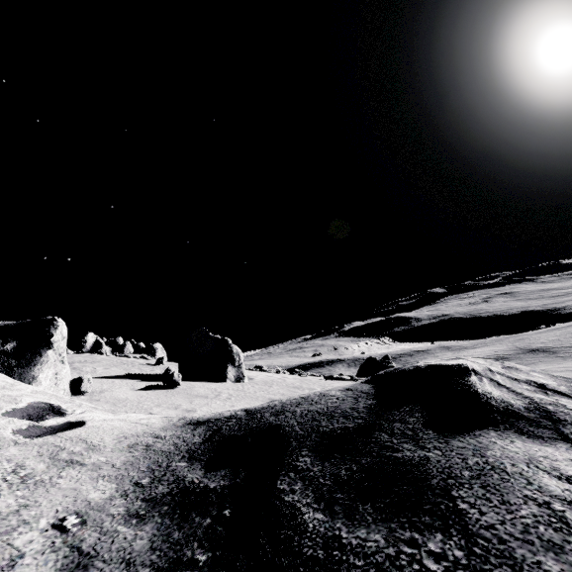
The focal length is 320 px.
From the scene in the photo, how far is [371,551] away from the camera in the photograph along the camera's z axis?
88.1 inches

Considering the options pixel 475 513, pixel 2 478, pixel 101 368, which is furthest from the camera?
pixel 101 368

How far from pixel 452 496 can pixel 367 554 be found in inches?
32.1

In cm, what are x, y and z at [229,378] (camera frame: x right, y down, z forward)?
(-280, 450, 1543)

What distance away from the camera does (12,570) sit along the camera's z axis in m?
2.57

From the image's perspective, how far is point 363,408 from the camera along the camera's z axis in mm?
4176

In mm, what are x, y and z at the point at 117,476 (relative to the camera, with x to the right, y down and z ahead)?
(-2020, 2275, 3797)

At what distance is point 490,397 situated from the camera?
3697 millimetres

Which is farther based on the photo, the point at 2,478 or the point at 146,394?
the point at 146,394

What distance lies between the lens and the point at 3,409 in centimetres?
516

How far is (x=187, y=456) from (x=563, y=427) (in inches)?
167

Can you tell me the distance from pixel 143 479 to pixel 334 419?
2.39 m

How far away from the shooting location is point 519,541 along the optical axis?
6.80 feet

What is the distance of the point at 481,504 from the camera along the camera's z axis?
94.3 inches

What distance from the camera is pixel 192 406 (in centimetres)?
961

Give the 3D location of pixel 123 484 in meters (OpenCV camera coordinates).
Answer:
(-1.87, 2.27, 3.65)

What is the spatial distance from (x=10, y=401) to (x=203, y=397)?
245 inches

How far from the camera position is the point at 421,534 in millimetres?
2267

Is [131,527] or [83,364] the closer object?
[131,527]

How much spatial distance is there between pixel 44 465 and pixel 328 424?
11.4 ft

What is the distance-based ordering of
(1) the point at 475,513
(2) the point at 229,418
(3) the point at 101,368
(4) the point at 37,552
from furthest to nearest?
(3) the point at 101,368 → (2) the point at 229,418 → (4) the point at 37,552 → (1) the point at 475,513

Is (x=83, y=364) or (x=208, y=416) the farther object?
(x=83, y=364)

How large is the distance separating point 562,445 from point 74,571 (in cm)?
439
